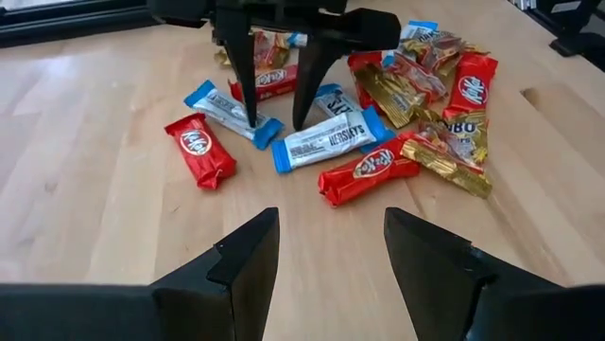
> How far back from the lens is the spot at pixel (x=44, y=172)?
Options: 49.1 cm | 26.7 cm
26.7 cm
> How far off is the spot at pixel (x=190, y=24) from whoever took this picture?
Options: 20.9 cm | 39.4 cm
20.9 cm
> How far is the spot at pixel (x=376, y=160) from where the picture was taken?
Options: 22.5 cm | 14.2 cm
22.5 cm
